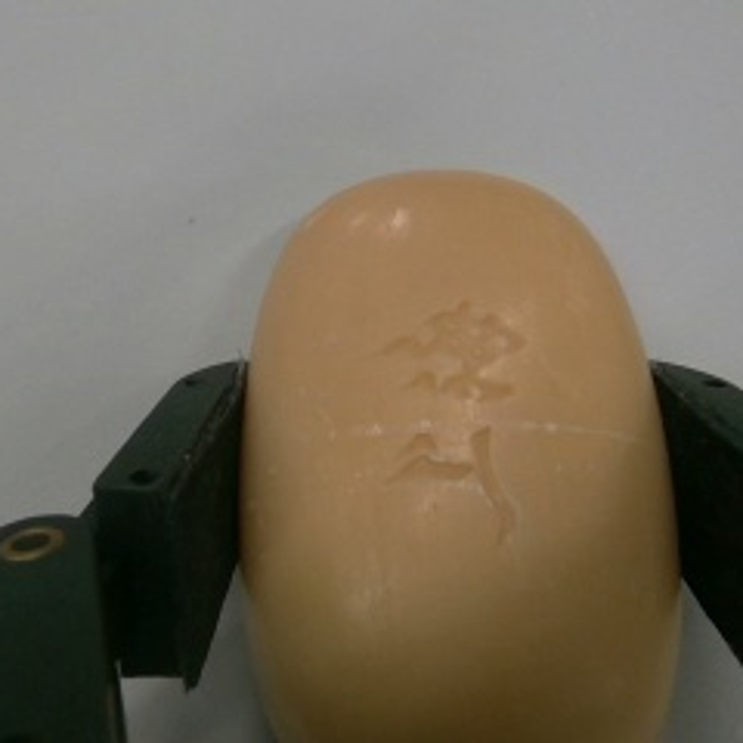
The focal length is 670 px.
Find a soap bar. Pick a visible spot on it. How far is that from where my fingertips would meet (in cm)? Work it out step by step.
Where the fingertips would meet: pixel (435, 410), depth: about 11.2 cm
Soap bar: pixel (462, 564), depth: about 7.0 cm
Forward = object depth - fingertip depth = 7.0 - 11.2 = -4.2 cm
Right of the fingertips: about -0.1 cm
Down from the fingertips: about 1.4 cm
Straight-line distance = sqrt(forward^2 + right^2 + down^2) = sqrt((-4.2)^2 + (-0.1)^2 + 1.4^2) = 4.4 cm
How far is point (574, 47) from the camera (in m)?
0.144
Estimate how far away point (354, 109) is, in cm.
13.7
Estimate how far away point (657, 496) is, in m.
0.080
